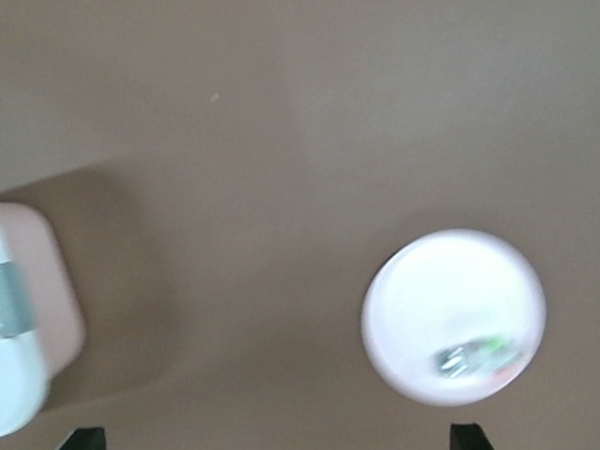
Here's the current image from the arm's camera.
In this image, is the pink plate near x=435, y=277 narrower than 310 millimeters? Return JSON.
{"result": true}
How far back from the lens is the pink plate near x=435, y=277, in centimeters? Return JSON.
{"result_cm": 62.5}
